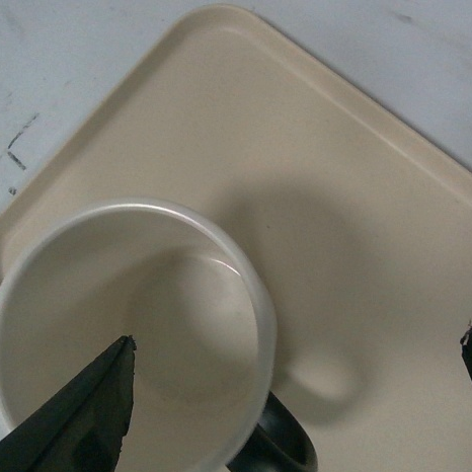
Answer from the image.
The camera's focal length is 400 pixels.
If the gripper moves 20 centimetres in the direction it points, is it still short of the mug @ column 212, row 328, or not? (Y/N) N
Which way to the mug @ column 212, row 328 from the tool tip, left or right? Left
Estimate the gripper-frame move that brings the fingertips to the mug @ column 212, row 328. Left 2.8 centimetres; down 7.1 centimetres; forward 8.4 centimetres
